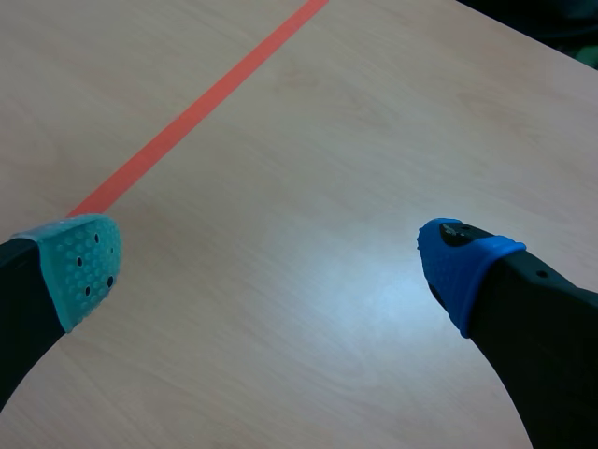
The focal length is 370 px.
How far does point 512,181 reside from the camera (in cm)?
38.6

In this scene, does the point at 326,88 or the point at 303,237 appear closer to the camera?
the point at 303,237

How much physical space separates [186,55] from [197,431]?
363 mm

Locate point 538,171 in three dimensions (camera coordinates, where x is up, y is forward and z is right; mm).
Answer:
(56, 397, 256)

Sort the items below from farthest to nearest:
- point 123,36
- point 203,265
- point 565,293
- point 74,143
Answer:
point 123,36, point 74,143, point 203,265, point 565,293

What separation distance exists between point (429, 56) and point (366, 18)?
97mm

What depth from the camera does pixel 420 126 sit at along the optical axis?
403 millimetres

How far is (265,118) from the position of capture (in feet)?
1.234

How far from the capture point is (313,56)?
428 millimetres

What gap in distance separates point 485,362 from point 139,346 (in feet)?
0.888

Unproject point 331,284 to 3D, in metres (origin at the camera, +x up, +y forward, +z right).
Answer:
(-0.052, 0.307, 0.022)

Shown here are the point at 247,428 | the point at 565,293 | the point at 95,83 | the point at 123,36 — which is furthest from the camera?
the point at 123,36

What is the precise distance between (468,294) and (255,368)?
0.216 metres

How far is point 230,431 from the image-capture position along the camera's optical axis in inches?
9.83

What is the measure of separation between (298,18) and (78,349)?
42.7cm

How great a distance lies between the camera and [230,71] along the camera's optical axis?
1.303 ft

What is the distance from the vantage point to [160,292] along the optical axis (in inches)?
11.18

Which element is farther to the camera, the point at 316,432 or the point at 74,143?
the point at 74,143

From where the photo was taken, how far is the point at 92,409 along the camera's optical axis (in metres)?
0.242

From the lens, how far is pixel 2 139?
0.319 meters

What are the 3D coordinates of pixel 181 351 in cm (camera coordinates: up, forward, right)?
(-9.4, 26.7, -9.1)

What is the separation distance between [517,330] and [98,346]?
10.83 inches

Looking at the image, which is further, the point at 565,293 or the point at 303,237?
the point at 303,237
